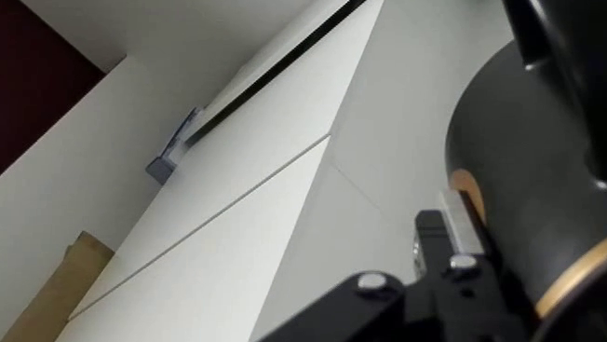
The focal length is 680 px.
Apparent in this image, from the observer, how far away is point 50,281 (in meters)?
1.293

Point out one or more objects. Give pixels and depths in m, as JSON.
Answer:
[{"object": "black mug", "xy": [541, 194], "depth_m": 0.127}]

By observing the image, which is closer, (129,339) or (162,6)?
(129,339)

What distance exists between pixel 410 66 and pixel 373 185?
0.941 feet

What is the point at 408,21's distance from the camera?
1075 mm

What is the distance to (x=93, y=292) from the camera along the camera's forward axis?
1235 mm

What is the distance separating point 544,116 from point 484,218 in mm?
26

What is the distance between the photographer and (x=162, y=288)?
2.945 ft

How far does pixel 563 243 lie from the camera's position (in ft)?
0.380

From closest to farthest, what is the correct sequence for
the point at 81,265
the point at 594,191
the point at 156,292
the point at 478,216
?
the point at 594,191, the point at 478,216, the point at 156,292, the point at 81,265

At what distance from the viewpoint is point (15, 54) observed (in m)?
1.758

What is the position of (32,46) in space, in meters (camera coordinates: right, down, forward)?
(-0.692, -0.323, 1.802)

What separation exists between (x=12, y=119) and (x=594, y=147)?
1715 millimetres

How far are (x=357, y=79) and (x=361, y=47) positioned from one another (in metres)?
0.084

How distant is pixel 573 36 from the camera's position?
11.0 centimetres

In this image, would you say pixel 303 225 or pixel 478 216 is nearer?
pixel 478 216

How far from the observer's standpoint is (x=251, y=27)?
66.57 inches

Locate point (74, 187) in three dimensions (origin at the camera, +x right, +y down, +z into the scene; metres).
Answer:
(-0.488, 0.035, 1.500)
